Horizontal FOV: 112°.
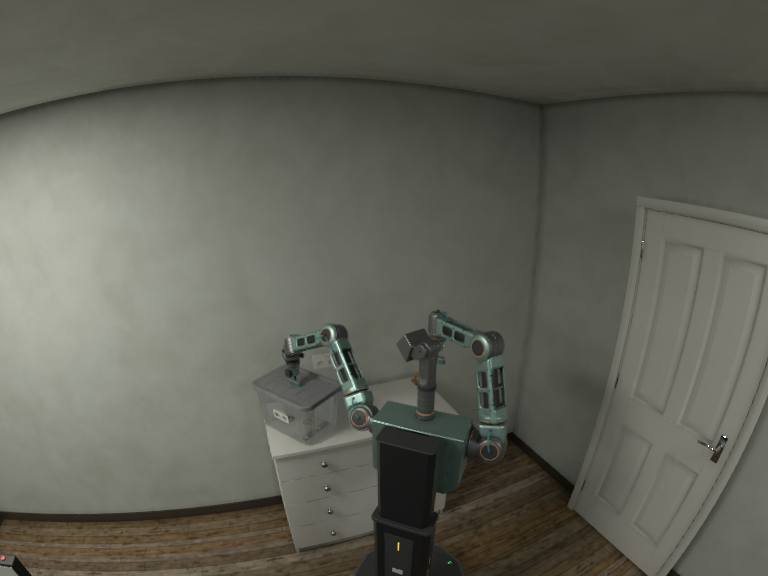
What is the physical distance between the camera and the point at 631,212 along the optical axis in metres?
1.799

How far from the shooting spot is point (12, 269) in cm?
139.2

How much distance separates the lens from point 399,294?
7.404 ft

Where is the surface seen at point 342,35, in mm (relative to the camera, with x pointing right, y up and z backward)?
(-147, 892, -1187)

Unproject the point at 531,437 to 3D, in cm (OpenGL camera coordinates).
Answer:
(115.0, -116.5, -276.6)

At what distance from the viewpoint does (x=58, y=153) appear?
1.369 metres

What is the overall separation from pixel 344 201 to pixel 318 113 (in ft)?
1.565

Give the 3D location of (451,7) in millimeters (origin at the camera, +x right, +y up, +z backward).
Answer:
(197, 818, -932)

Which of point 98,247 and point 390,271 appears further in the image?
point 390,271

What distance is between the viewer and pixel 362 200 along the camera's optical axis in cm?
202.7

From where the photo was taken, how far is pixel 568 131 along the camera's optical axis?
6.964ft

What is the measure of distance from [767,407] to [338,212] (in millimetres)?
2330

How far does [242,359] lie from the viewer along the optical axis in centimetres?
201.1

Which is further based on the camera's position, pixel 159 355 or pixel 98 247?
pixel 159 355

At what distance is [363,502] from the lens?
1979mm

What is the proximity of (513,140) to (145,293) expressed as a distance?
2296mm

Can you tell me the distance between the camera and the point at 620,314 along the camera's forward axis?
1.947 metres

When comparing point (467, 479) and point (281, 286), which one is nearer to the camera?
point (281, 286)

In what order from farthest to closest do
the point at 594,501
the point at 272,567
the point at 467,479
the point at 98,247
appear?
the point at 467,479 > the point at 594,501 > the point at 272,567 > the point at 98,247

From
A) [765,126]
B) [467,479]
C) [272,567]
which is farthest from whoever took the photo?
[467,479]

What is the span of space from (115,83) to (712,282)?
2.816 metres

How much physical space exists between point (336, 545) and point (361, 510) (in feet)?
1.126

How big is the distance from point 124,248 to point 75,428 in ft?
3.812
